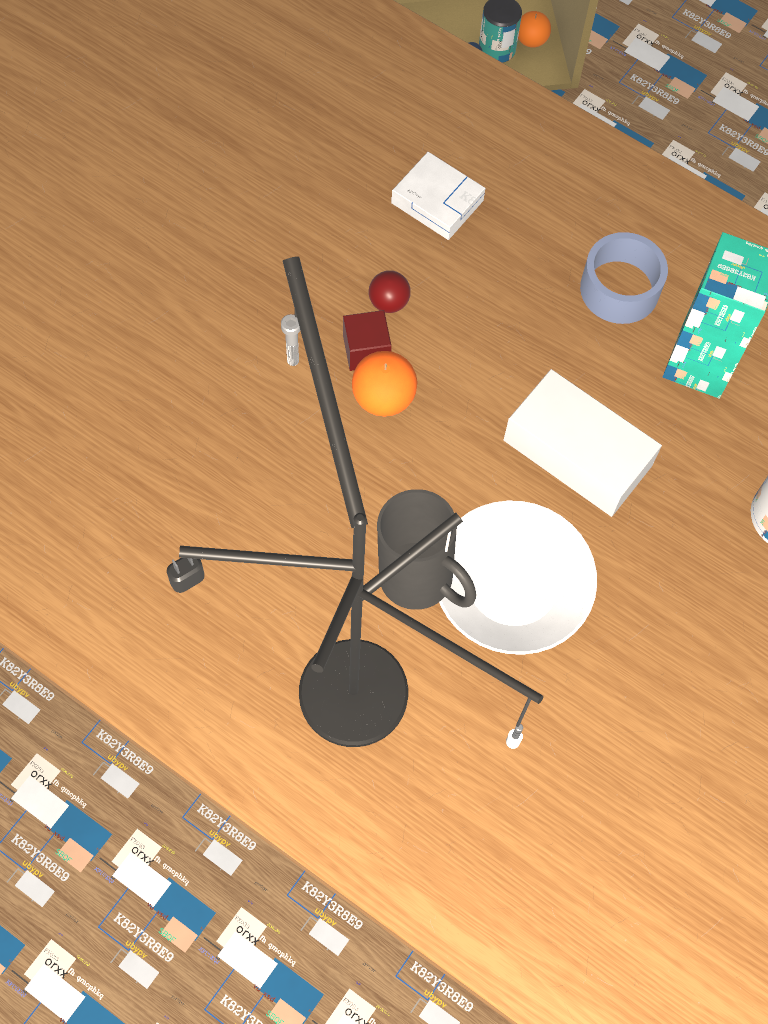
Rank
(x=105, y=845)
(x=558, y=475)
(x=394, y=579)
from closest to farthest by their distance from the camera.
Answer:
(x=394, y=579)
(x=558, y=475)
(x=105, y=845)

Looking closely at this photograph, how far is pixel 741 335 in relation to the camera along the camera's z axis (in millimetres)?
1498

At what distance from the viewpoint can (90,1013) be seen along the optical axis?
2130mm

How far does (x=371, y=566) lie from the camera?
152.9cm

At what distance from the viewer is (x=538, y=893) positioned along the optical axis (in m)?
1.402

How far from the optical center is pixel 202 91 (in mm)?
1766

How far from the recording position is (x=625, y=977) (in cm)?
137.3

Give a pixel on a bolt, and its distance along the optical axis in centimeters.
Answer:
(291, 338), 112.0 centimeters

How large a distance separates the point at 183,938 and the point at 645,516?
1.063 meters

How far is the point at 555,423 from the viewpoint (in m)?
1.540

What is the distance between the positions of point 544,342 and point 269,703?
52.1 centimetres

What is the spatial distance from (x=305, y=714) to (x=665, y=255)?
0.695 metres

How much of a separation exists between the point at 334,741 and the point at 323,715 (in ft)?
0.093

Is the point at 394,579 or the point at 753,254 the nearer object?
the point at 394,579

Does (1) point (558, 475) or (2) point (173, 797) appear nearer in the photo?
(1) point (558, 475)

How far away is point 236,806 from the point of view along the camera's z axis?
56.13 inches

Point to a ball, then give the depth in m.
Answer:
(389,291), 1.611 m

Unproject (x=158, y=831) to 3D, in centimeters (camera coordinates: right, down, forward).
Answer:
(-35.0, 49.6, 223.7)

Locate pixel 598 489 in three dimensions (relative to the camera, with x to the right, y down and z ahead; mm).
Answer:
(228, -24, 1530)
